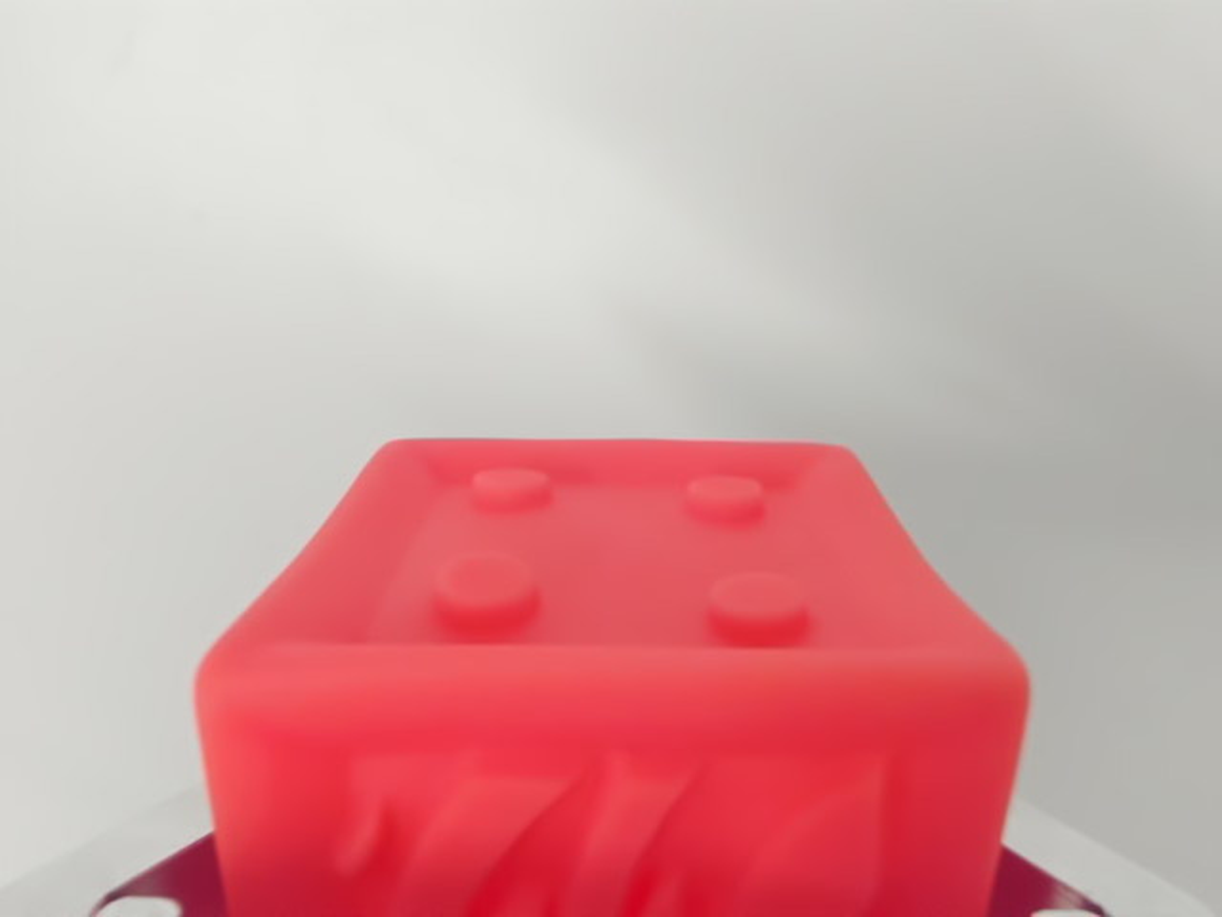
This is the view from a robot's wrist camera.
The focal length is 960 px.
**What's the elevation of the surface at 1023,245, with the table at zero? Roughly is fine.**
About 0 cm.

